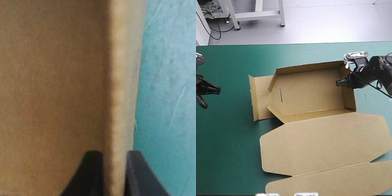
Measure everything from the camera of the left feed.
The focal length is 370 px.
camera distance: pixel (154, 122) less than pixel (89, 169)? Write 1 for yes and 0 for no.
0
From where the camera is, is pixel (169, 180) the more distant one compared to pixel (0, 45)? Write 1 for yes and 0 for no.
1
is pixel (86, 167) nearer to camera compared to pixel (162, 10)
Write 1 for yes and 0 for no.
1
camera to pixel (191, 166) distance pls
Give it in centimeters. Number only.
22.3
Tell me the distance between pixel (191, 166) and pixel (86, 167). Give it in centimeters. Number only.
13.2
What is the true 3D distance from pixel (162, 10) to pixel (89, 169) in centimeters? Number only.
14.8
